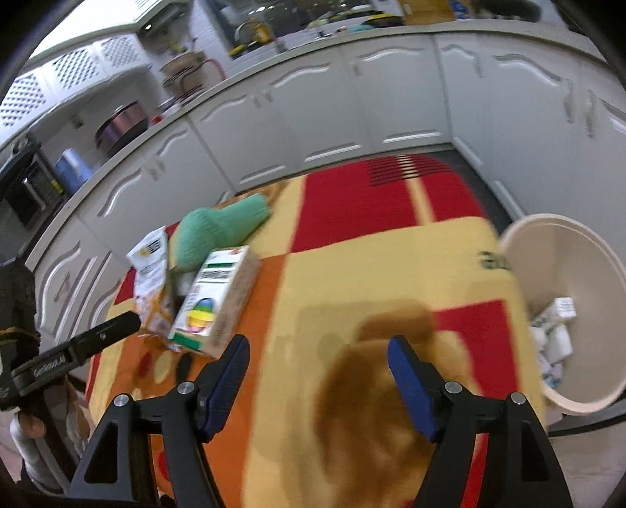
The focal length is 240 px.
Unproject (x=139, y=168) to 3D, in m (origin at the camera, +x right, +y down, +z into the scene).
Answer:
(-0.757, -0.470, 0.755)

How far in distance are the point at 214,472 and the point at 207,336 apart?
0.363 feet

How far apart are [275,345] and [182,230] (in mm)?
153

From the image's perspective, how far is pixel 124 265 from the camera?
0.693 metres

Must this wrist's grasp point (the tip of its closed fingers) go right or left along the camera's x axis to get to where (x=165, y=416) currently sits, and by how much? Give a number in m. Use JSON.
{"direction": "left", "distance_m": 0.049}

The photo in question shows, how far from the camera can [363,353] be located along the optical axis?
14.9cm

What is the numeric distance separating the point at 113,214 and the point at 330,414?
3.204 ft

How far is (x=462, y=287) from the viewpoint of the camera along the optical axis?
148 mm

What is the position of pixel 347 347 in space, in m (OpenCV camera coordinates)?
(0.022, 0.046, 0.156)

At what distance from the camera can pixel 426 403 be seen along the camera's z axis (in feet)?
0.224

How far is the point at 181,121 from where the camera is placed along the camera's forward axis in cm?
98.9

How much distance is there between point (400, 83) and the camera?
0.842 m

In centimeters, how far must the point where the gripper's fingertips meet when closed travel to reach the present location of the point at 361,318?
4.8

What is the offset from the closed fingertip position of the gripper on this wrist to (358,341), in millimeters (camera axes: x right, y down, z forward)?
(28, 6, 26)

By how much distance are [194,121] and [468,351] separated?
5.068ft

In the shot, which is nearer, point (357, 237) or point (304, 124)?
point (357, 237)

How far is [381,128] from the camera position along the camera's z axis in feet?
3.524

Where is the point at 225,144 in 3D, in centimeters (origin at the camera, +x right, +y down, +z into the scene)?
(-52.5, -78.4, 119.3)

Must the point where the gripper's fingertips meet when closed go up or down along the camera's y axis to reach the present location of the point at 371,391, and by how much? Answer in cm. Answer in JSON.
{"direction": "down", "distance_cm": 3.3}

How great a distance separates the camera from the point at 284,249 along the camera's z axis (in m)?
0.238

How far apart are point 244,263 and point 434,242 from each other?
16.5cm

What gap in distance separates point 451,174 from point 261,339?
0.259 metres

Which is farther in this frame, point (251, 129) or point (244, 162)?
point (244, 162)

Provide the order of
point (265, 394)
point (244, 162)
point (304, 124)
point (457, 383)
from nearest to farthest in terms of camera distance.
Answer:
point (457, 383), point (265, 394), point (304, 124), point (244, 162)

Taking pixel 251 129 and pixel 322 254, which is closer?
pixel 322 254

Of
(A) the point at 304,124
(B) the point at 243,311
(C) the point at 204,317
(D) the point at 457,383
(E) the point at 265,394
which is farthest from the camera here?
(A) the point at 304,124

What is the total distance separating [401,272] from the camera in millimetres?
174
